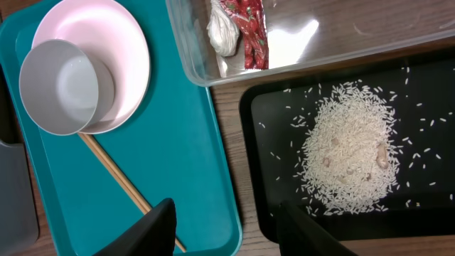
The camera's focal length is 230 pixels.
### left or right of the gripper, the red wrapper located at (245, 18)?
right

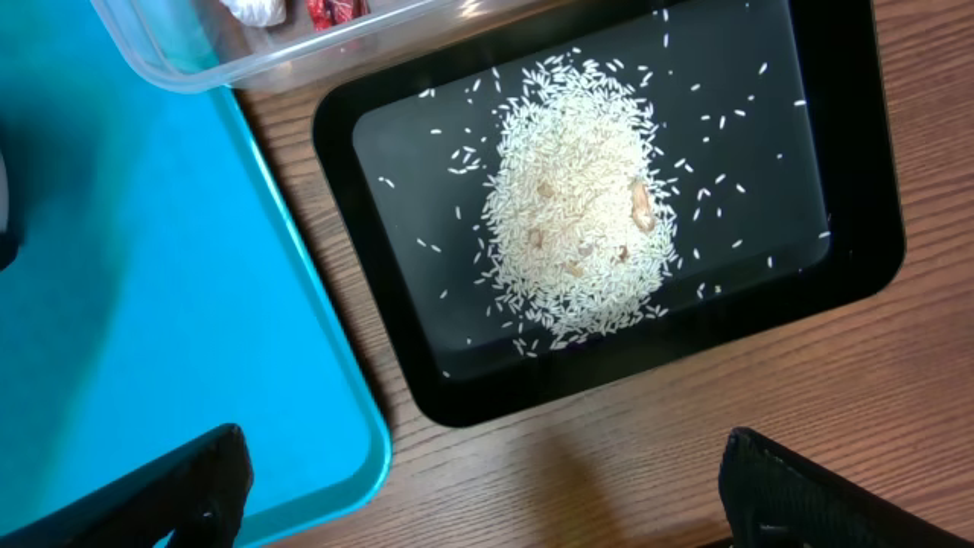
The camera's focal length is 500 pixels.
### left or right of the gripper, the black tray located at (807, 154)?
right

